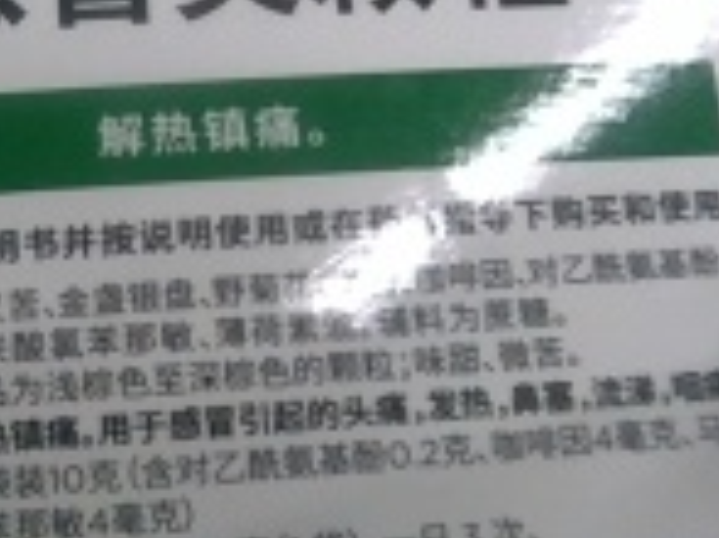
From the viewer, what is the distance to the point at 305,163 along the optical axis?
7.9cm

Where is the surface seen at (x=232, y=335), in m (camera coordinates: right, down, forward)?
(-0.009, 0.005, 0.075)

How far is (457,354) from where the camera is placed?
7.8 cm

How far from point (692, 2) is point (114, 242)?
4.9cm

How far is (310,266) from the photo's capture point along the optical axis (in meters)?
0.08

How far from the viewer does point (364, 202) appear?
79 millimetres

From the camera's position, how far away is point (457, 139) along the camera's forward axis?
3.22 inches

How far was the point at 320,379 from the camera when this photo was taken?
7.5 cm

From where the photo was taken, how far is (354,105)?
0.08 meters

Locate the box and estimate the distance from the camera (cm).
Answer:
(237, 261), 7.6 cm

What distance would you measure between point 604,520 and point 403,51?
3.7 cm

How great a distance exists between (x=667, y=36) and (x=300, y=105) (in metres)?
0.03

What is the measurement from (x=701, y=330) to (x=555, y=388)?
1.2cm

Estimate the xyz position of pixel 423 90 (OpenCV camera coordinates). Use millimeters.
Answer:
(4, -14, 82)

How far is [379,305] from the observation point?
0.08 meters
